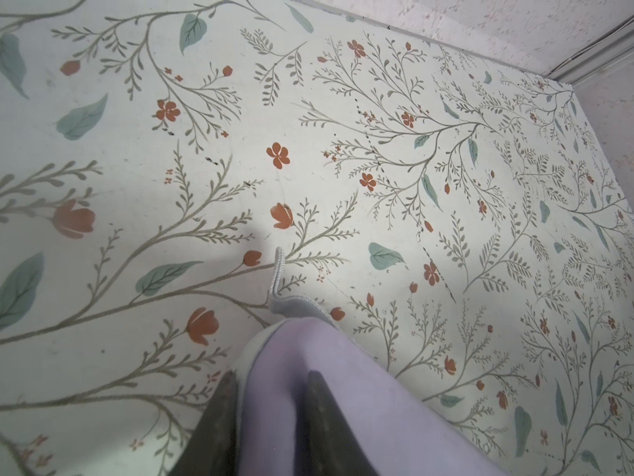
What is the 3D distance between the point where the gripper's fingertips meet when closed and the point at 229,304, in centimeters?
4.7

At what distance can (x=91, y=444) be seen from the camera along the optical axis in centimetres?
8.7

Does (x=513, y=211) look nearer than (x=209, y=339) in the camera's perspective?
No

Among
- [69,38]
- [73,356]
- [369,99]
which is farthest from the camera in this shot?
[369,99]

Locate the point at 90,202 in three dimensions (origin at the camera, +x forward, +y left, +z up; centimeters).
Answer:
(10.6, 10.2, 1.5)

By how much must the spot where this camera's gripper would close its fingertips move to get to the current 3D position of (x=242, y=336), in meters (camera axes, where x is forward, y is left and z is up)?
(0.031, 0.023, 0.005)

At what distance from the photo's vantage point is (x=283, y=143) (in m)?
0.167

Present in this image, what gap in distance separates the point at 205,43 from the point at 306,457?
0.201 m

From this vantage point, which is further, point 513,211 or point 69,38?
point 513,211

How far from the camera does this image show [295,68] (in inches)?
7.48

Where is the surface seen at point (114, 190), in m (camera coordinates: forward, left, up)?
(0.112, 0.095, 0.021)

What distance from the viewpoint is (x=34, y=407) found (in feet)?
0.269

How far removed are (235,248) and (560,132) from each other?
18.51 inches

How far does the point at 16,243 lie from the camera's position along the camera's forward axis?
9.0 cm

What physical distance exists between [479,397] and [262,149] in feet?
0.700

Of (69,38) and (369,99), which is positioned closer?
(69,38)

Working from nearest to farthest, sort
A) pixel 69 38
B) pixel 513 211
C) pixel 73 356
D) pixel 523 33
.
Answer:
1. pixel 73 356
2. pixel 69 38
3. pixel 513 211
4. pixel 523 33

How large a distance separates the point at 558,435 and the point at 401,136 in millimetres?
247

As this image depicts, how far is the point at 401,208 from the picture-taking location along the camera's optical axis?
0.216 meters

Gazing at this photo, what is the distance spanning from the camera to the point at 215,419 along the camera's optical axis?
67 mm

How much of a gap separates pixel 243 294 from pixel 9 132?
0.123m

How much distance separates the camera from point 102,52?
0.123m

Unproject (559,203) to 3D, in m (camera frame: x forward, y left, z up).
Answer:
(0.353, -0.275, 0.038)

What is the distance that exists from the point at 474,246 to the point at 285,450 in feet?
0.760

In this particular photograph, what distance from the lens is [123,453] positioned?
0.091 metres

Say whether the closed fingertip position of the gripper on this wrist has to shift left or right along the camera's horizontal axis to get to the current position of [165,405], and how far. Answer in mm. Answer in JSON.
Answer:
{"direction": "left", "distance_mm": 48}

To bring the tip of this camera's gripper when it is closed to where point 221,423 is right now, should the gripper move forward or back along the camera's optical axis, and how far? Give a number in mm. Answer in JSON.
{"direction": "back", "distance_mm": 28}
